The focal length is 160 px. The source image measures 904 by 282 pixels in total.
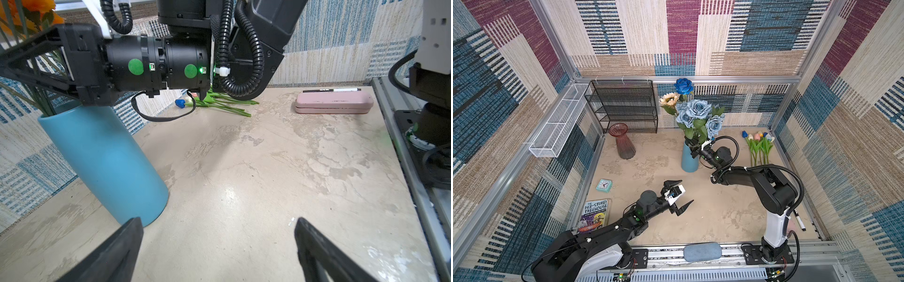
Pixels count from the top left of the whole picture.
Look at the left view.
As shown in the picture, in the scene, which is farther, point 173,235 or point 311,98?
point 311,98

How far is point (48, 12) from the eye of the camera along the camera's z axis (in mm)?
200

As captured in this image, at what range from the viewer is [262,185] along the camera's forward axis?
303 mm

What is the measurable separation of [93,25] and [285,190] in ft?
1.077

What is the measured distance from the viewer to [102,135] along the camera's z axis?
212 millimetres

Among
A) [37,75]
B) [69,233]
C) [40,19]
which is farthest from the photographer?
[69,233]

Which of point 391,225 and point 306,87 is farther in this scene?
point 306,87

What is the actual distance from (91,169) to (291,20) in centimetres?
29.9

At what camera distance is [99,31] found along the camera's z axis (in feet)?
0.488

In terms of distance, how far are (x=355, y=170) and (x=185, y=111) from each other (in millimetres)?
549

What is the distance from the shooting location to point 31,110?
0.408 m

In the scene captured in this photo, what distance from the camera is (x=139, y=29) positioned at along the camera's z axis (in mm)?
614

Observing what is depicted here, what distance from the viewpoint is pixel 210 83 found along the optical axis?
0.203m

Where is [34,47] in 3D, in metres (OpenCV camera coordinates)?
(-0.169, -0.077, 0.146)

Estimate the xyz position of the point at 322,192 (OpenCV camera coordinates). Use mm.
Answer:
(179, 88, 265)

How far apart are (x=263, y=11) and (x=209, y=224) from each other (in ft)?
0.937

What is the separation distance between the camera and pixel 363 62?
49.9 centimetres

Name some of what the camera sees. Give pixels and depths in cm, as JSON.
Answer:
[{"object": "blue vase", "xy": [102, 156], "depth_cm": 21.7}, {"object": "pink case", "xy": [334, 102], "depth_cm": 40.6}]
